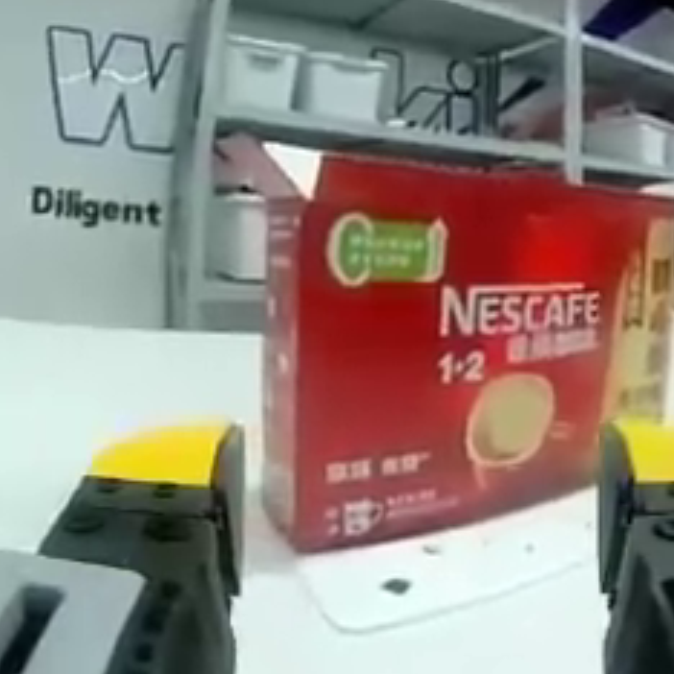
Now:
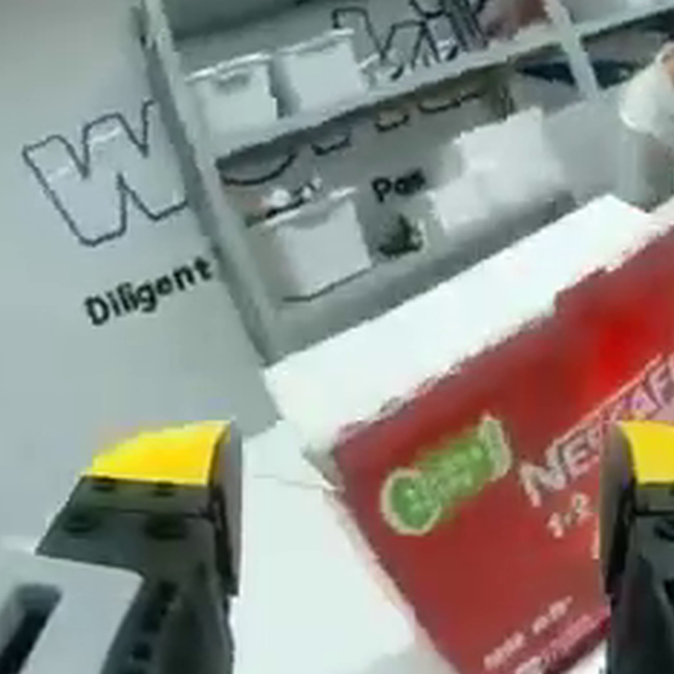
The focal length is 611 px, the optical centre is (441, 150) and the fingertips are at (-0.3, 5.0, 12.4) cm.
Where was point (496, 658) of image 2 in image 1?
[338, 473]
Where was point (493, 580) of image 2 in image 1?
[375, 389]
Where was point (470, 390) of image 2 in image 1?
[432, 189]
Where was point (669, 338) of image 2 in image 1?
[594, 278]
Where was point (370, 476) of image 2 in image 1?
[329, 212]
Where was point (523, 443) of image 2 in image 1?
[455, 266]
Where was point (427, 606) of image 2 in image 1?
[308, 380]
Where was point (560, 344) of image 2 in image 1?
[509, 207]
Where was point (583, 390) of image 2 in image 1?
[514, 261]
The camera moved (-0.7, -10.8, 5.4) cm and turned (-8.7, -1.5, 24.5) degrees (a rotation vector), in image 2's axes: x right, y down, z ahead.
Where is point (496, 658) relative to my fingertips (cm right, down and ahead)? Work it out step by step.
Same point in image 1: (338, 473)
Lens distortion: too large to triangulate
Depth by eye: about 18.7 cm
Right of the camera: about 2.3 cm
Down from the camera: about 21.1 cm
Offset = (right, down, depth) - fingertips = (2.3, 21.1, 18.7) - (-0.3, 5.0, 12.4) = (2.6, 16.1, 6.3) cm
If I closed now, would that point be between the fingertips? no
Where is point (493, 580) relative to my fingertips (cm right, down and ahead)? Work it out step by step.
Same point in image 1: (375, 389)
Lens distortion: too large to triangulate
Depth by eye: about 19.5 cm
Right of the camera: about 2.1 cm
Down from the camera: about 16.9 cm
Offset = (right, down, depth) - fingertips = (2.1, 16.9, 19.5) - (-0.3, 5.0, 12.4) = (2.4, 11.9, 7.1) cm
If I closed now, would that point be between the fingertips? no
